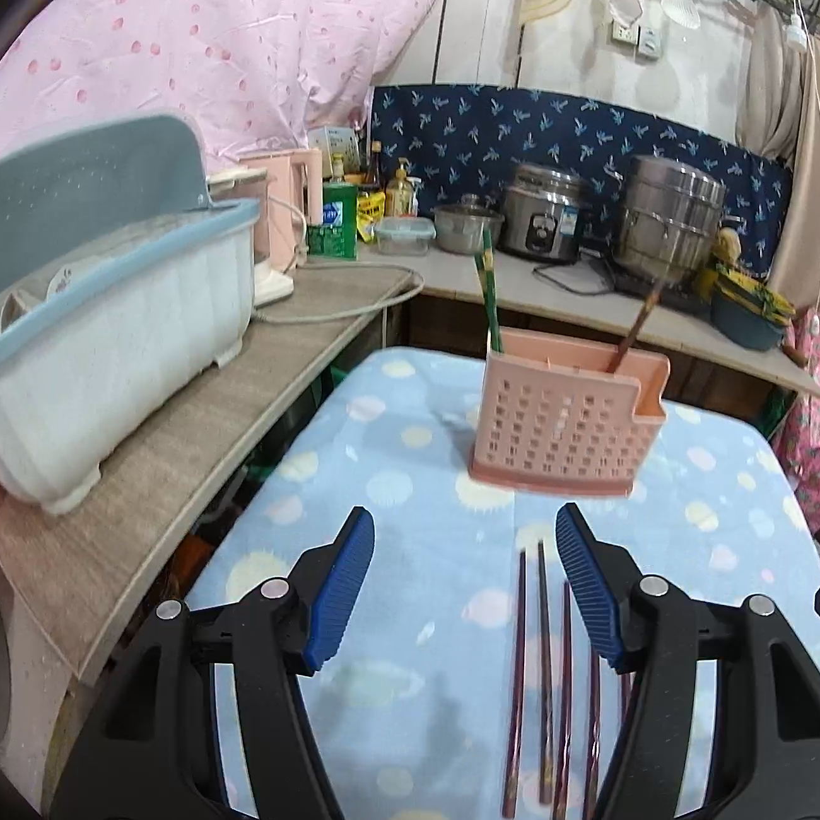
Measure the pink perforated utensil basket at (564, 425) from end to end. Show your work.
Real size ~ 15.9 cm
Opposite edges: (558, 494), (584, 341)
Size in pixels = sqrt((584 - 558)**2 + (494 - 341)**2) = 155 px
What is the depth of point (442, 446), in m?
0.43
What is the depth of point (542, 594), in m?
0.30
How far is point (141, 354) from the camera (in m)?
0.25
